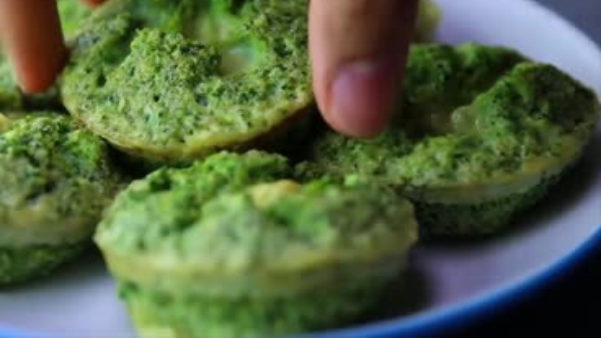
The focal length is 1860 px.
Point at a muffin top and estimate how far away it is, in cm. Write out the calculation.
Position in the image: (249, 229)
Edge pixels: (98, 229), (415, 226)
Apparent size = √((415 − 98)² + (229 − 226)²) = 317 px
Actual size ≈ 6.6 cm
Distance from the camera = focal length × actual size / apparent size = 1860 × 6.6 / 317 = 38.7 cm
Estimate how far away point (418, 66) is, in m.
0.467
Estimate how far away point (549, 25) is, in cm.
51.8
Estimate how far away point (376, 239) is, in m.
0.386
